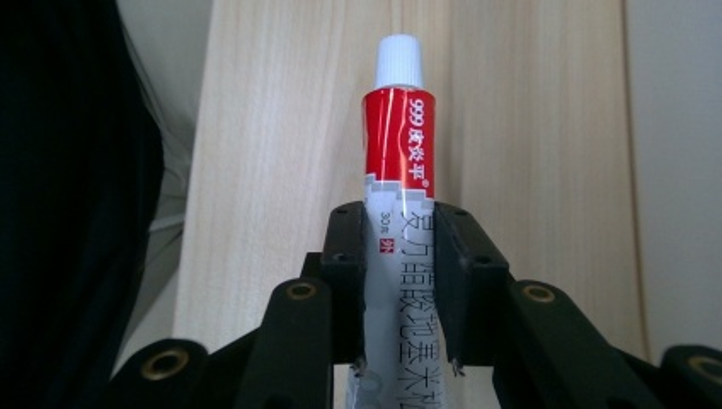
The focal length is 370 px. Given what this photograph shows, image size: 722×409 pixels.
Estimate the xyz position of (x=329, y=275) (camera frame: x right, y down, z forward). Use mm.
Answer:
(-6, 14, 75)

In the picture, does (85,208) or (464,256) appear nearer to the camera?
(464,256)

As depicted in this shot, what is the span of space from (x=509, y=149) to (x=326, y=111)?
0.076 m

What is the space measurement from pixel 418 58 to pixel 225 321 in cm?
11.9

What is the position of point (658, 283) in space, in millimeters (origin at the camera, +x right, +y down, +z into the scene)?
(108, 29, 133)

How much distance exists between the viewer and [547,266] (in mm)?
139

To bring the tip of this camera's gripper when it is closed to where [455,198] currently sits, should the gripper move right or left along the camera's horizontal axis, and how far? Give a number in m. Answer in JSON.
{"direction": "right", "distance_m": 0.028}

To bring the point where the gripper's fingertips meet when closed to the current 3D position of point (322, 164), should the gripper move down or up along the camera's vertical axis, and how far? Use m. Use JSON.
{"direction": "up", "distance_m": 0.023}

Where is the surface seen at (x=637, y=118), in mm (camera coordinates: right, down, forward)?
(107, -33, 142)

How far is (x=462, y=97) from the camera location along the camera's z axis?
151mm

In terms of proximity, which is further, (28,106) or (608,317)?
(28,106)

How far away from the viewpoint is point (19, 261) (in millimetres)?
178

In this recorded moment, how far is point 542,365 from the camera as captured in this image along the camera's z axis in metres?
0.054

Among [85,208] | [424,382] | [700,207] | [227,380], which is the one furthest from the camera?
[85,208]

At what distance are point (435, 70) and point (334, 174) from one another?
0.198 feet

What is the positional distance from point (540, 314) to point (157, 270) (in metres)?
0.250

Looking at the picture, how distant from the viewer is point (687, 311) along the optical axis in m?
0.130

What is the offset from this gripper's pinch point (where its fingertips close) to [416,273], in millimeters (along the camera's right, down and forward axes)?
(5, 11, -18)

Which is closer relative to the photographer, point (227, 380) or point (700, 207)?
point (227, 380)

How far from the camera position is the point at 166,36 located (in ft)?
0.813

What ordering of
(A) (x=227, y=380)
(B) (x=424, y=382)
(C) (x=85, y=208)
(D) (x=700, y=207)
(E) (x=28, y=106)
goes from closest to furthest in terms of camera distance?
(A) (x=227, y=380), (B) (x=424, y=382), (D) (x=700, y=207), (E) (x=28, y=106), (C) (x=85, y=208)

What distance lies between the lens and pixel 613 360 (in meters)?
0.053

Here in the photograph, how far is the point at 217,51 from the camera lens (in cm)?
16.2

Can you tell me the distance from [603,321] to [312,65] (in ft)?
0.497

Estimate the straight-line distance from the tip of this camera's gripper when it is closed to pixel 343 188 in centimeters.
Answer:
4.2

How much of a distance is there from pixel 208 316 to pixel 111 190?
12.6cm

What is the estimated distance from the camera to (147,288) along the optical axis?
0.241 meters
